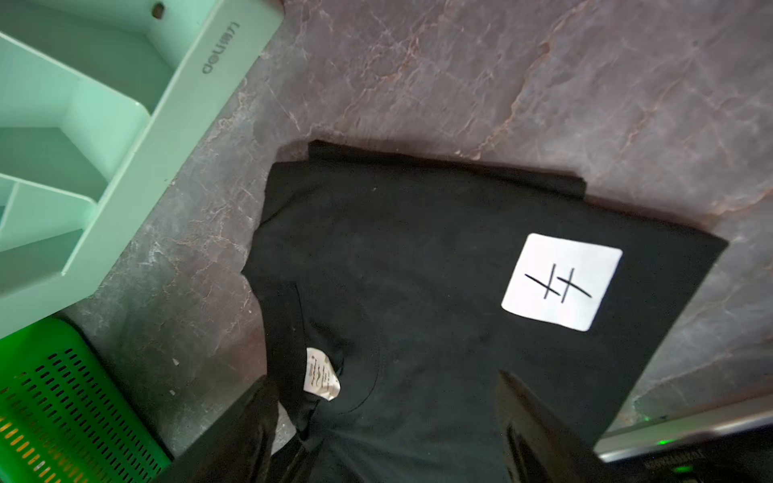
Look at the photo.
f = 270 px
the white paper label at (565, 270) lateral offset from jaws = Right 10.4 centimetres.
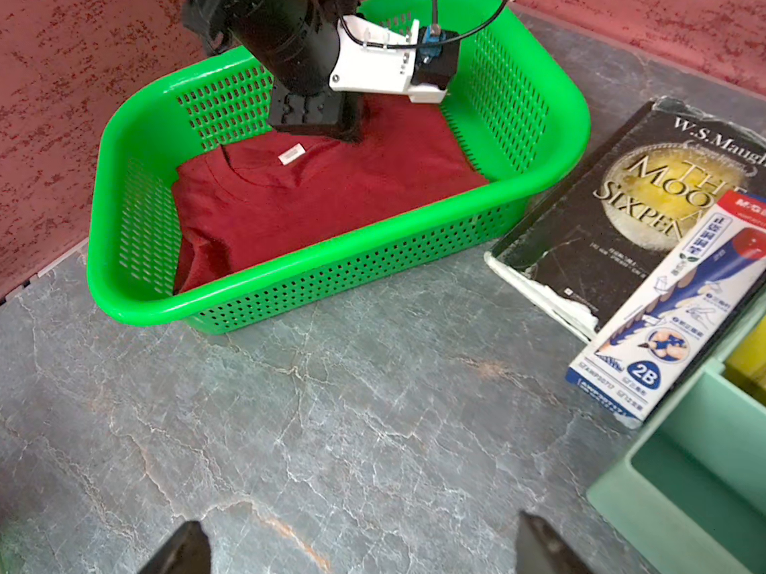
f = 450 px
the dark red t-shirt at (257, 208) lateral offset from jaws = Left 9.6 centimetres.
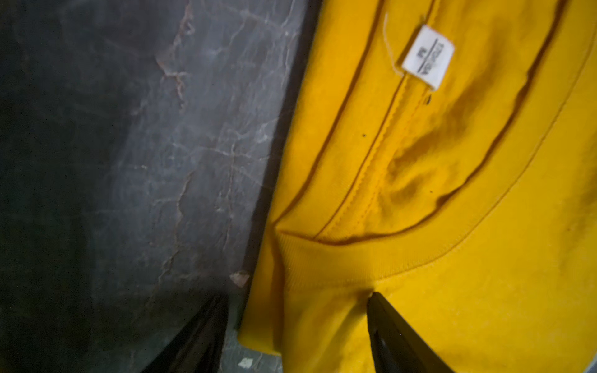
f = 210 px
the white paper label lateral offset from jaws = Right 4.6 centimetres.
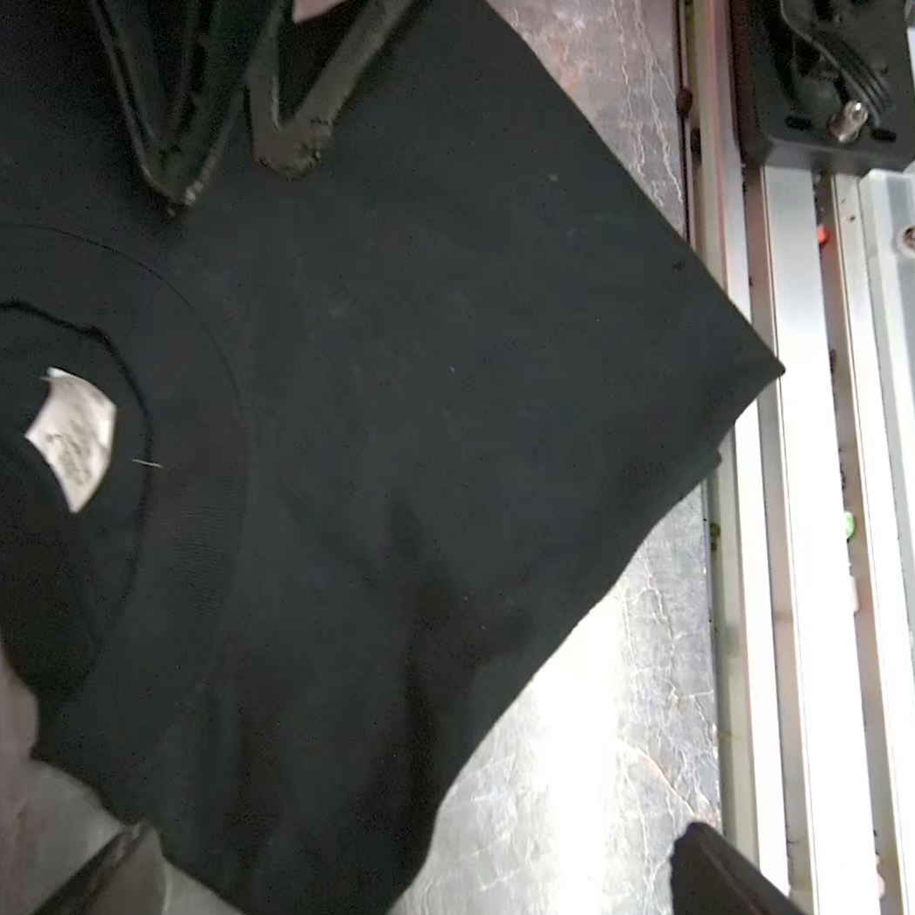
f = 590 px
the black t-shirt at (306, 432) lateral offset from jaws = Left 3.6 centimetres.
